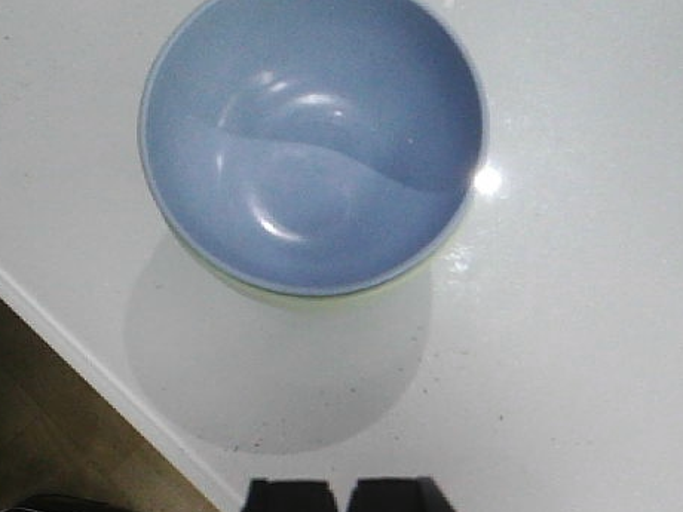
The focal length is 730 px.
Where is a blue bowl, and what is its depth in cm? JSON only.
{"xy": [312, 125], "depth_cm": 34.2}
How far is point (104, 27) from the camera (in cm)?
39.1
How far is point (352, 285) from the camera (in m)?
0.272
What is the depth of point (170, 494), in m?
1.030
